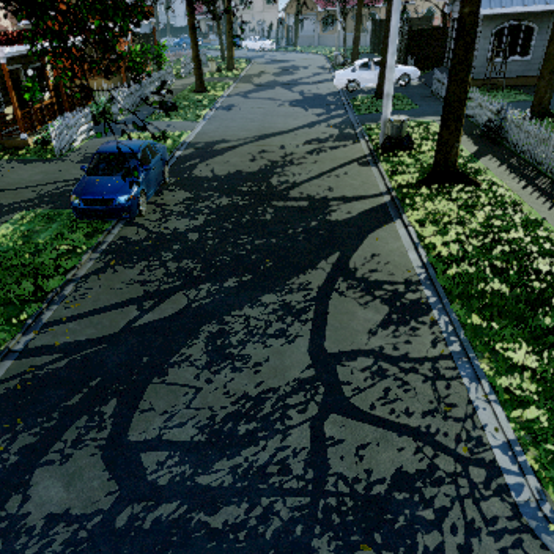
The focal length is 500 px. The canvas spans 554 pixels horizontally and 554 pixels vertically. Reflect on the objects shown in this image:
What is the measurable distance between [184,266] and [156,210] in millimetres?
3813

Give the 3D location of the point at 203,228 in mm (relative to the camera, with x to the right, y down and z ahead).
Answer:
(-1794, -1088, 12137)

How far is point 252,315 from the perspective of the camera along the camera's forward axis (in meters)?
8.48

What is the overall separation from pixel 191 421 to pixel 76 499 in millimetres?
1655

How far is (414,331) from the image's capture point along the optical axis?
314 inches

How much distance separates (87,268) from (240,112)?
58.1ft

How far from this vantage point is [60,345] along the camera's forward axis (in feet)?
25.4

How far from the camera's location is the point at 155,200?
14.2 metres

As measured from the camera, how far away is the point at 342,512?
4.94 meters

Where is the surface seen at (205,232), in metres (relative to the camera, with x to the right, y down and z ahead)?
(-1.73, -1.00, 11.96)

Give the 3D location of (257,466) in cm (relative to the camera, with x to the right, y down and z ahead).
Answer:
(-23, 216, 548)

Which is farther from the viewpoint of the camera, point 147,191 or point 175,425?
point 147,191

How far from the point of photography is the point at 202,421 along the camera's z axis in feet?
20.2

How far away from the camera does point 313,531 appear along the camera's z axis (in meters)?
4.74

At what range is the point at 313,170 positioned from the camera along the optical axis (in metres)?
16.3

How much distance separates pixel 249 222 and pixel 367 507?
840 cm

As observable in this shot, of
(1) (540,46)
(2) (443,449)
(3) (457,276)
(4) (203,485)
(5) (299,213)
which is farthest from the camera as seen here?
(1) (540,46)

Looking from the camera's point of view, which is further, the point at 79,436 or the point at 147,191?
the point at 147,191

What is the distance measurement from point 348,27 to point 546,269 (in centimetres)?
6576

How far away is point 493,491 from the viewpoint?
5.20 meters

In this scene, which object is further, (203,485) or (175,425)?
(175,425)

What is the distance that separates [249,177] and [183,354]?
942 centimetres

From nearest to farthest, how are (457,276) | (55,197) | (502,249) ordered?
(457,276) → (502,249) → (55,197)
